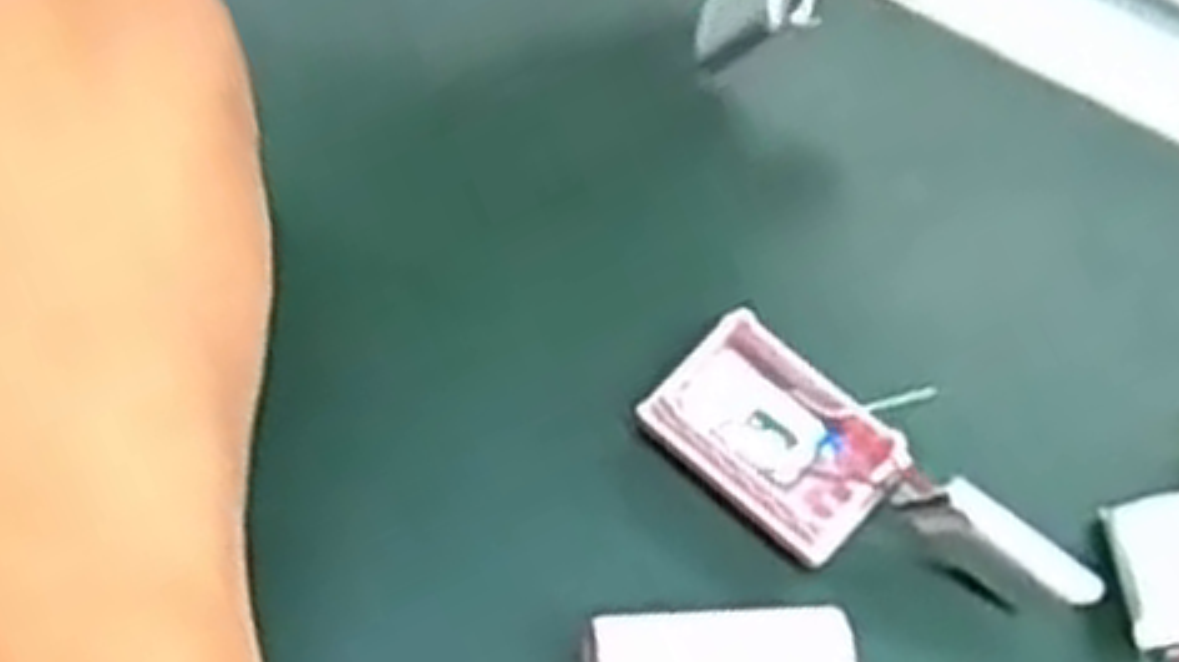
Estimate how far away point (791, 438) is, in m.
0.277
